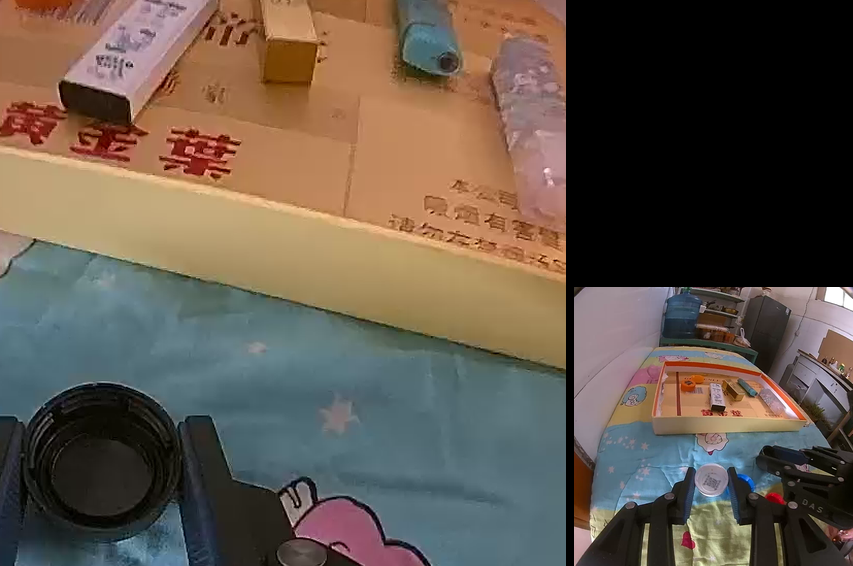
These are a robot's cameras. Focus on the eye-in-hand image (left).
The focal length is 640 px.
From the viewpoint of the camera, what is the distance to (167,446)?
4.65 inches

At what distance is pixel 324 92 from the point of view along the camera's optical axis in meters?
0.209

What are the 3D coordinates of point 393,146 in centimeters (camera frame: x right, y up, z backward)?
(3.6, 4.2, -19.9)

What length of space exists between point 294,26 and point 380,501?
0.147m

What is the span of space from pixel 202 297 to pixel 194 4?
0.117 m

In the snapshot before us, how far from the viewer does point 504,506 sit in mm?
134

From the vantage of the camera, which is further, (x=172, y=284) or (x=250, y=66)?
(x=250, y=66)

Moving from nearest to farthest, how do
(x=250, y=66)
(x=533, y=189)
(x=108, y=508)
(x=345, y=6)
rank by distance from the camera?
1. (x=108, y=508)
2. (x=533, y=189)
3. (x=250, y=66)
4. (x=345, y=6)

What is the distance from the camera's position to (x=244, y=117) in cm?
19.6

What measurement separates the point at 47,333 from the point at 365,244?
2.99 inches

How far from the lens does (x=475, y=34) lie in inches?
10.03

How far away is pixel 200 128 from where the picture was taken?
0.629 feet

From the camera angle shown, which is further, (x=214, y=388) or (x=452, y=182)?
(x=452, y=182)

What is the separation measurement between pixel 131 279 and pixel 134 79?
0.069m

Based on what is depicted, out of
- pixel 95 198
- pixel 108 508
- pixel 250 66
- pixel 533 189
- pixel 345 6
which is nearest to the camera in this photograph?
pixel 108 508

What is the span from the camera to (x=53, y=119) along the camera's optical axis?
0.187 m

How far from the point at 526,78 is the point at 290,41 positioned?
84 millimetres

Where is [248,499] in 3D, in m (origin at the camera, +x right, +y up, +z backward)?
(-0.004, -0.034, -0.098)

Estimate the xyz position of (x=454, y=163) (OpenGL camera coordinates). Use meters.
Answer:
(0.057, 0.037, -0.199)

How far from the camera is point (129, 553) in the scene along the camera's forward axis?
0.383ft

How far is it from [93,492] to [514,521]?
0.308ft

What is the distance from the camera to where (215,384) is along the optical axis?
14.1cm

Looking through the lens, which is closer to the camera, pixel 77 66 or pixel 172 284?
pixel 172 284
